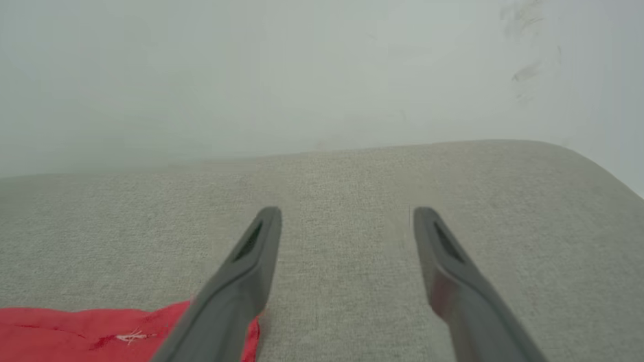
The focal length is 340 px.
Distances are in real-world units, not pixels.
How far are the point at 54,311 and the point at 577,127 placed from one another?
29.83 inches

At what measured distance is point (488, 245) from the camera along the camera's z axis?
0.248 meters

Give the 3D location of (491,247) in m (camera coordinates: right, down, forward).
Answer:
(0.131, 0.051, 0.247)

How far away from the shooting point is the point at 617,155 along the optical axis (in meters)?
0.607

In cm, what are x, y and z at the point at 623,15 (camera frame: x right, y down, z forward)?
(46.1, -25.6, 47.7)

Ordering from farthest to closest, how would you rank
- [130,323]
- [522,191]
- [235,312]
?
[522,191] → [130,323] → [235,312]

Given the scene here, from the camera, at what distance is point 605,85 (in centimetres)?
53.6

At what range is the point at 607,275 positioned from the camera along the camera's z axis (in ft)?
0.717

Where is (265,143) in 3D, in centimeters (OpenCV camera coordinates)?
(-10.0, -6.7, 60.8)

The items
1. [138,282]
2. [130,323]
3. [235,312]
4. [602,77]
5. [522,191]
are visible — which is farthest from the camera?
[602,77]

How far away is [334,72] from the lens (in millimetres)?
539

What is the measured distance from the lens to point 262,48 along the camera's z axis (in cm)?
52.1

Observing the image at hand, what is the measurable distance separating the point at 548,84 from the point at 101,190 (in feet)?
2.175

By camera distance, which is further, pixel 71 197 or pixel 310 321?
pixel 71 197

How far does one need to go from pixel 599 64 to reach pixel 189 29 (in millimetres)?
651

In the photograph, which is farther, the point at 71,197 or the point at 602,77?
the point at 602,77

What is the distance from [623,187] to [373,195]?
0.831 feet

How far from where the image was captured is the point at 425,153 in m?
0.387

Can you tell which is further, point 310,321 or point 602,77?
point 602,77

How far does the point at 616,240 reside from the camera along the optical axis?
0.245 metres

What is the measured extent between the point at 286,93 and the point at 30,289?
0.414m

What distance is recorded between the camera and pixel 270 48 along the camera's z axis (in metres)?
0.521

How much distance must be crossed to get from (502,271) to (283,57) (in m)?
0.437
